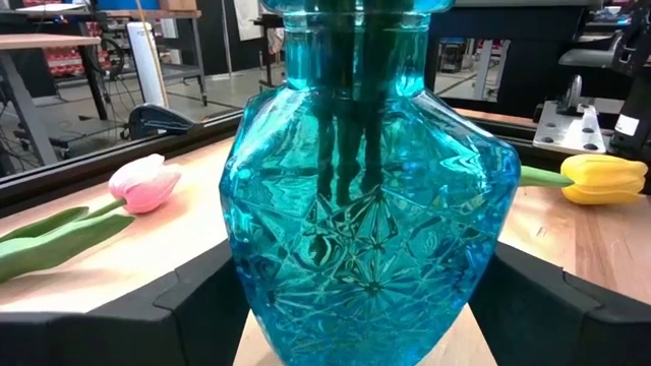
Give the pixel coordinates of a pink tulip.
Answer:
[144,183]

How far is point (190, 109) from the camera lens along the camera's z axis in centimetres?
364.4

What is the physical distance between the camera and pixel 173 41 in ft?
12.121

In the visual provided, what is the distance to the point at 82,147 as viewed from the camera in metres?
2.569

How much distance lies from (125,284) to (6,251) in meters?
0.060

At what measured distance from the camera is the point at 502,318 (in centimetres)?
8.1

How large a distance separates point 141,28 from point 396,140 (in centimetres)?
271.9

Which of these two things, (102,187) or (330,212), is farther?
(102,187)

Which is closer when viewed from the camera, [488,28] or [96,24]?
[488,28]

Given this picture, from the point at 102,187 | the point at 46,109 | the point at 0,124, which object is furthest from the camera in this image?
the point at 46,109

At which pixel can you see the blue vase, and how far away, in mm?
(367,193), 71 mm

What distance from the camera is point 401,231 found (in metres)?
0.075

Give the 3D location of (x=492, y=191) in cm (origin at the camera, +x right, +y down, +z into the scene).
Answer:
(3.6, 0.1, 7.3)

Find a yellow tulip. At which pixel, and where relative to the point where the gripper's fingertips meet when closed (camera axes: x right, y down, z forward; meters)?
(602,178), offset (0.171, -0.024, 0.106)

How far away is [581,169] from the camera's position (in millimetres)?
223

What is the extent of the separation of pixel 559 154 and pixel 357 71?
0.878 ft

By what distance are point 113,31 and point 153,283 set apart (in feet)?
10.797

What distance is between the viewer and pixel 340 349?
0.096 meters

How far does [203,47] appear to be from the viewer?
13.406 feet

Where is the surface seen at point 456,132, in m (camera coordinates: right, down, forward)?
(0.030, -0.012, 0.076)
